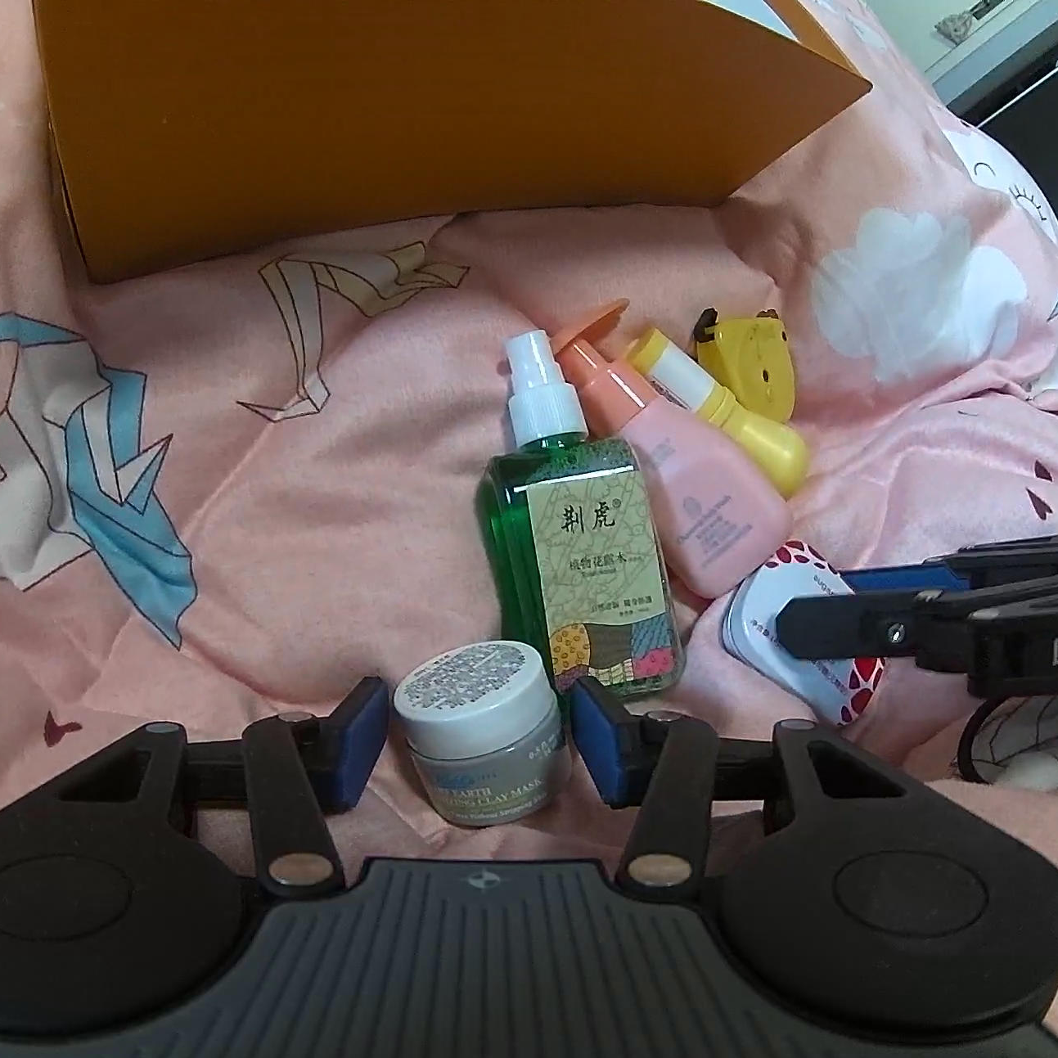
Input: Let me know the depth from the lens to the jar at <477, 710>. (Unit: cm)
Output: approximately 12.4 centimeters
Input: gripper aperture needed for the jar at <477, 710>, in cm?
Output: approximately 3.5 centimeters
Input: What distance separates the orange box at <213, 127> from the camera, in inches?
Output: approximately 4.4 inches
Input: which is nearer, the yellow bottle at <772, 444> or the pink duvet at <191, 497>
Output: the pink duvet
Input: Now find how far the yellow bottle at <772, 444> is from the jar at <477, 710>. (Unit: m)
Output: approximately 0.151 meters
